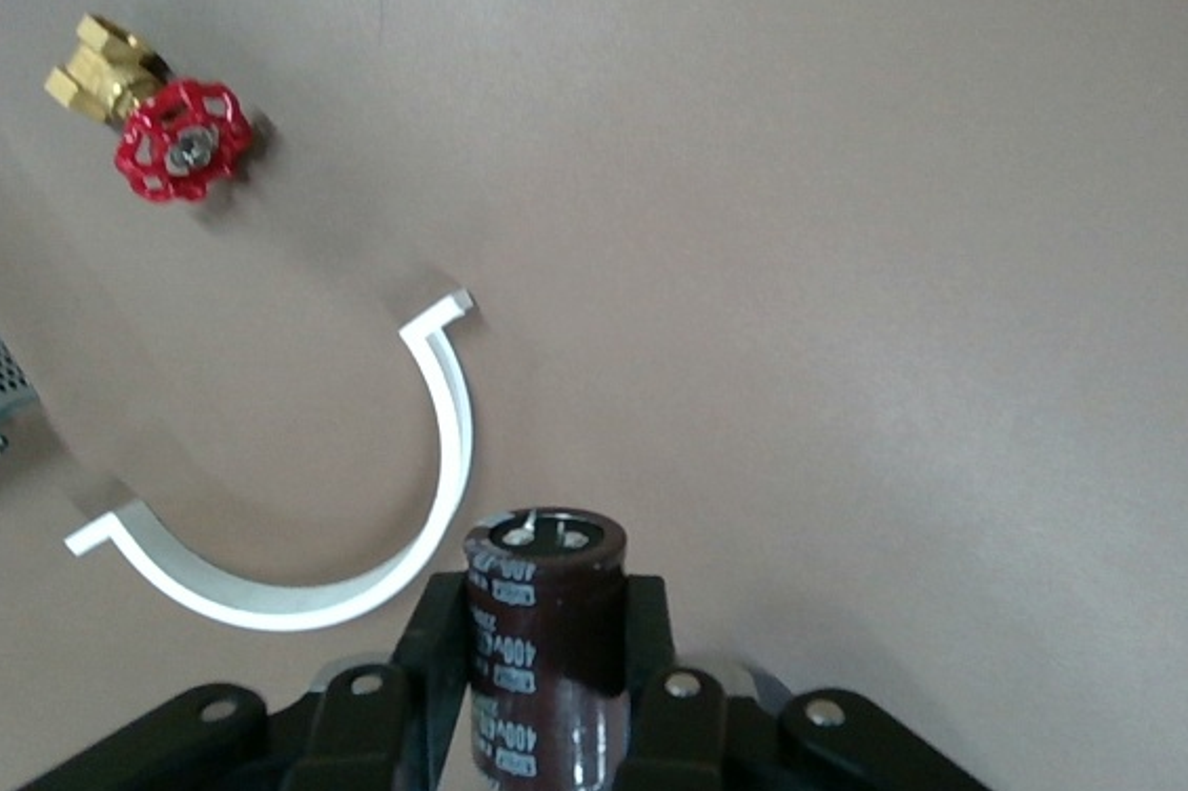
1. From the camera's view, would pushing the red valve handle on its right side make it slide toward the brown electrolytic capacitor?
[1] no [2] yes
[1] no
2. Camera's view: is rightward or leftward the way to push the red valve handle so it ends up touching the brown electrolytic capacitor?
[1] leftward [2] rightward
[2] rightward
3. Suppose the image is a map with north at the bottom. Is the red valve handle north of the brown electrolytic capacitor?
[1] no [2] yes
[1] no
4. Suppose a cable pulls the brown electrolytic capacitor and the red valve handle toward the lens at the same speed. Does the brown electrolytic capacitor arrive first?
[1] no [2] yes
[2] yes
